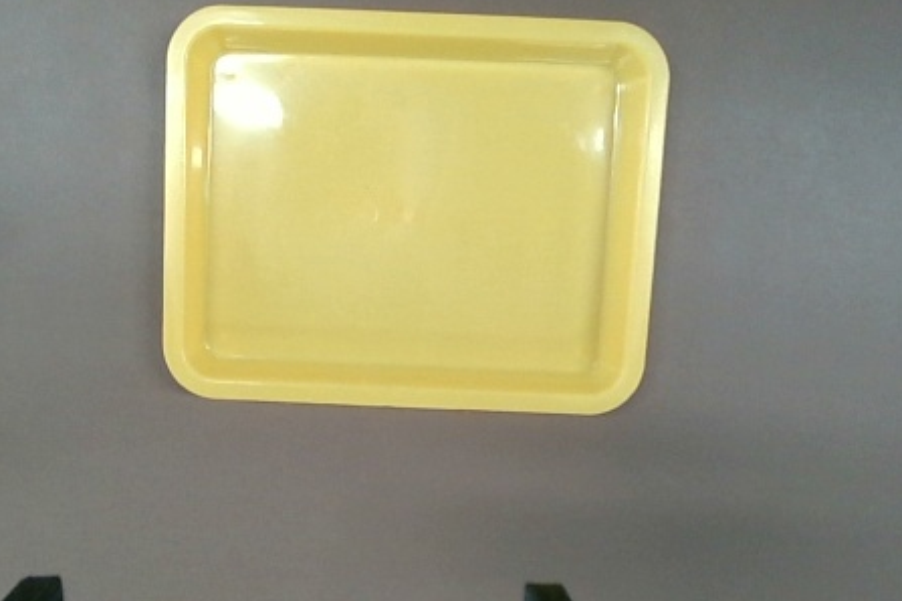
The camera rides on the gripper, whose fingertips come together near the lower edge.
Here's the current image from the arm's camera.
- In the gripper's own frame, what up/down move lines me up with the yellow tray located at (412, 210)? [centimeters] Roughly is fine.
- up by 9 centimeters
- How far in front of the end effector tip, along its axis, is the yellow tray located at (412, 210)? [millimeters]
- 406 millimeters
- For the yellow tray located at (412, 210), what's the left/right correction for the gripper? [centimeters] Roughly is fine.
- right by 6 centimeters
